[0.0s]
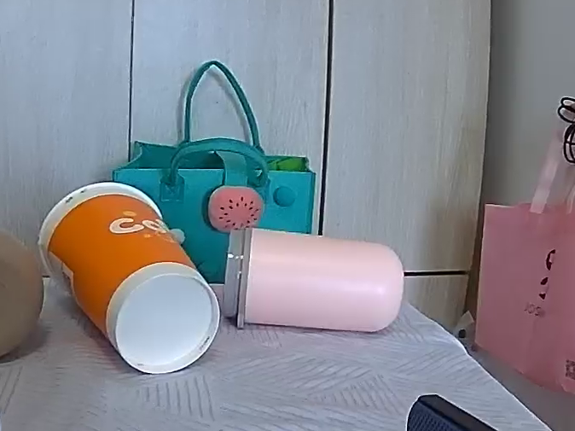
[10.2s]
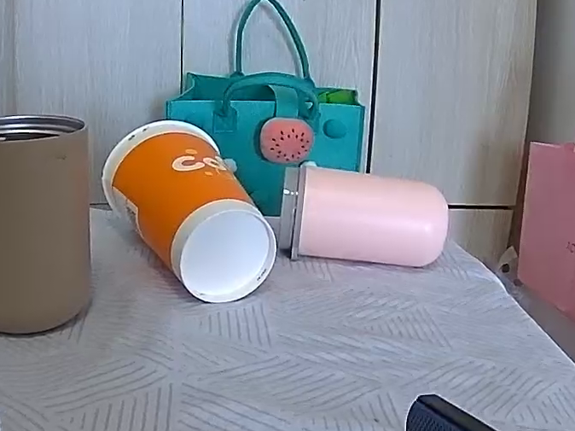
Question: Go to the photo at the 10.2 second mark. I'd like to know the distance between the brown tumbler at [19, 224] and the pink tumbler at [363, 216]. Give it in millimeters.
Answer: 222

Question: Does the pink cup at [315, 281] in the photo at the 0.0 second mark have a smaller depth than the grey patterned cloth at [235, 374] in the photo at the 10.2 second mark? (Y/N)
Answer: N

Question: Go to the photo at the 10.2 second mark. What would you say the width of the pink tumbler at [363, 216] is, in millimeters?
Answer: 59

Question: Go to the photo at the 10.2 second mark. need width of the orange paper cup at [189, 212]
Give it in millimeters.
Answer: 67

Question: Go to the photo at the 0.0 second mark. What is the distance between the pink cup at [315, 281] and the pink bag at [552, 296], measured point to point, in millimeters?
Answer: 635

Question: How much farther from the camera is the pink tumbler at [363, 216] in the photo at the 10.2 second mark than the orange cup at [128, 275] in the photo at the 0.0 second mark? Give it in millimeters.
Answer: 80

